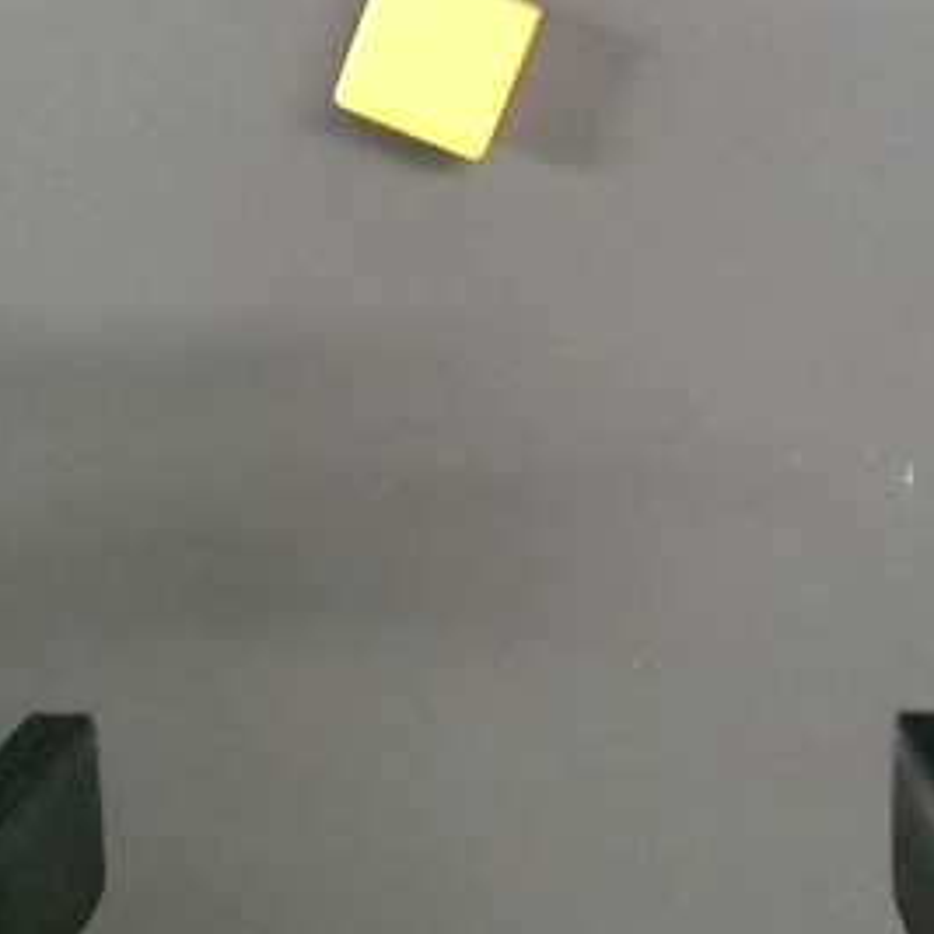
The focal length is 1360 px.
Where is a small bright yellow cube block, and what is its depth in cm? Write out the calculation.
Location: (446, 40)
Edge pixels: (362, 25), (511, 84)
Apparent size = √((511 - 362)² + (84 - 25)²) = 160 px
Physical size ≈ 5.0 cm
Depth = focal length · physical size / apparent size = 1360 · 5.0 / 160 = 42.5 cm
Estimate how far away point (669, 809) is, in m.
0.527
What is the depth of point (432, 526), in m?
0.503
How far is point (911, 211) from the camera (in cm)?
47.6
